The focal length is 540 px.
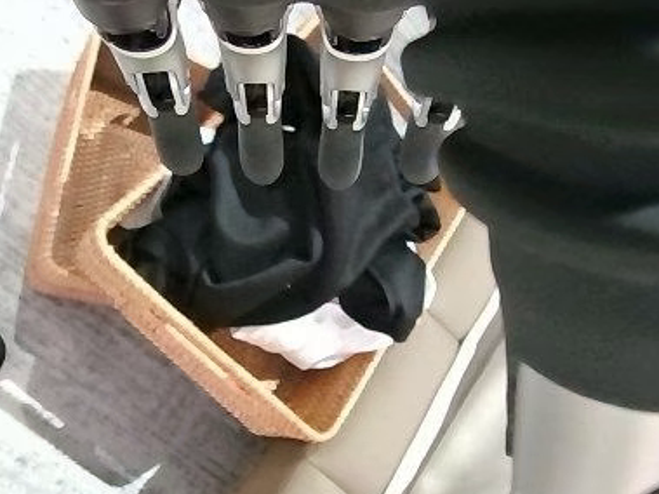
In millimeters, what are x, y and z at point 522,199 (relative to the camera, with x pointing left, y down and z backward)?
(-22, -5, -64)

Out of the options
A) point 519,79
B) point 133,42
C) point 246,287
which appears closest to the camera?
point 519,79

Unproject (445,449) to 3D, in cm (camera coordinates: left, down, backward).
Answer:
(-11.7, 20.5, -54.6)

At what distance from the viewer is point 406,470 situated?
0.538 metres

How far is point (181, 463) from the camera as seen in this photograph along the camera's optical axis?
0.633 m

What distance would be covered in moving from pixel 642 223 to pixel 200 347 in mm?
405

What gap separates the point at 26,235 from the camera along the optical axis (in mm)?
582

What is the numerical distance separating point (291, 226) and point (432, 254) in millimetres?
194

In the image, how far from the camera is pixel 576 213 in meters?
0.061

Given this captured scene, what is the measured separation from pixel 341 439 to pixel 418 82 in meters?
0.489

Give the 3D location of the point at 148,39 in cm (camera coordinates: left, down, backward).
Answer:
(4.0, -4.5, -12.1)

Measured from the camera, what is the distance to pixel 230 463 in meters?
0.670

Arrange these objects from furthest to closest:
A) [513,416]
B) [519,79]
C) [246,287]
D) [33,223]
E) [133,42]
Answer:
[33,223], [246,287], [133,42], [513,416], [519,79]

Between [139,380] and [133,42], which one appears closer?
[133,42]

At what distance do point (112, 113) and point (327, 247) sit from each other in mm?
421

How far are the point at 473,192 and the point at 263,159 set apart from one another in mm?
128

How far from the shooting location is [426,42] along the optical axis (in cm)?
7.0

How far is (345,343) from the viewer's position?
52.4 cm

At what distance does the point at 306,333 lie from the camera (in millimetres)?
509

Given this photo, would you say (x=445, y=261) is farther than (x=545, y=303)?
Yes

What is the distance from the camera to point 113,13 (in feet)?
0.339

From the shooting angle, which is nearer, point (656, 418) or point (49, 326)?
point (656, 418)

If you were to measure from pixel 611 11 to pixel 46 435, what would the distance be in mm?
638
